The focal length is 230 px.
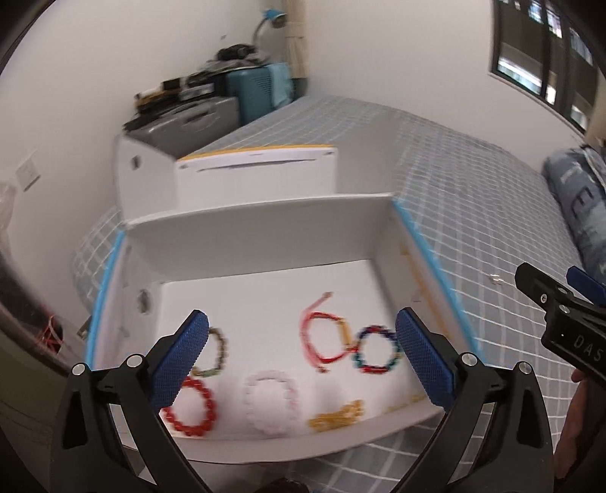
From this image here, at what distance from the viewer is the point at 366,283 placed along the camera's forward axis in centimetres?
31.9

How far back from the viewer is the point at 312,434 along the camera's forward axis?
7.26 inches

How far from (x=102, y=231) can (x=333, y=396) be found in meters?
0.538

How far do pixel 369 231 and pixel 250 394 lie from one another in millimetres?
249

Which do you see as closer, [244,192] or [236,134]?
[244,192]

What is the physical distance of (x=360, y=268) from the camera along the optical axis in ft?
1.108

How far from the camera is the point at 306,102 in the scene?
3.271ft

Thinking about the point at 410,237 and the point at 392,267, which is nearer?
the point at 410,237

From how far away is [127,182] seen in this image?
0.228 m

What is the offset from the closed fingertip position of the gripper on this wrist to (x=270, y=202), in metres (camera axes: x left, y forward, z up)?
(0.032, 0.113, 0.084)

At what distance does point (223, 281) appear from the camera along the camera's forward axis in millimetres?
314

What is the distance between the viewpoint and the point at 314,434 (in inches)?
7.28

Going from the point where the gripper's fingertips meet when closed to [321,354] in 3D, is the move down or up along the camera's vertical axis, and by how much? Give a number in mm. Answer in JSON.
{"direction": "down", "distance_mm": 88}

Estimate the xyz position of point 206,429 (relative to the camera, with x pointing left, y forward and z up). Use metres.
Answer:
(0.103, 0.181, -0.196)

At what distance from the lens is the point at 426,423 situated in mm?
182

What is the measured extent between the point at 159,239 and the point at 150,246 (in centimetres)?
2.1

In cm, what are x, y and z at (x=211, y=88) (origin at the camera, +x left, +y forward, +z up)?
(36.2, 72.9, 64.9)

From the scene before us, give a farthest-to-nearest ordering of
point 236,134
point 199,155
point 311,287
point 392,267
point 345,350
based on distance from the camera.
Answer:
point 236,134
point 199,155
point 311,287
point 392,267
point 345,350

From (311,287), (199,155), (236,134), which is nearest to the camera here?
(311,287)

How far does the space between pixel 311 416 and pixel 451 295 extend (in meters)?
0.187

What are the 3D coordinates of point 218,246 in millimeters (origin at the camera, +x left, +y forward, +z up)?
(102, 274, 3)

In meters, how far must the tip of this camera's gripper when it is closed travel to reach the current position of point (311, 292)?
0.180

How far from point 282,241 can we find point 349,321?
132 mm

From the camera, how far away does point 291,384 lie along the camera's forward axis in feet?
0.743

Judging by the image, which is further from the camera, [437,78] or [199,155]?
[437,78]

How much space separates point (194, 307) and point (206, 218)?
0.127 metres

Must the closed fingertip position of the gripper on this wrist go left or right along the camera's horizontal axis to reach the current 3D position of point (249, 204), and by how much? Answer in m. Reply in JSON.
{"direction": "left", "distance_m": 0.054}
